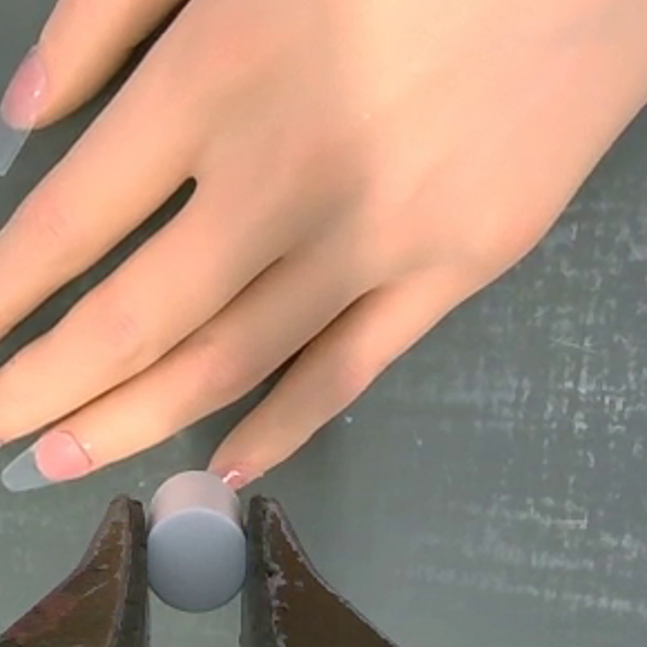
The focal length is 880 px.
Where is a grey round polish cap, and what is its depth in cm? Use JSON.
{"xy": [197, 534], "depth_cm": 12.5}
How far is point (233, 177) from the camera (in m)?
0.141
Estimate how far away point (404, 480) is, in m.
0.176
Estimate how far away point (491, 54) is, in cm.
12.6
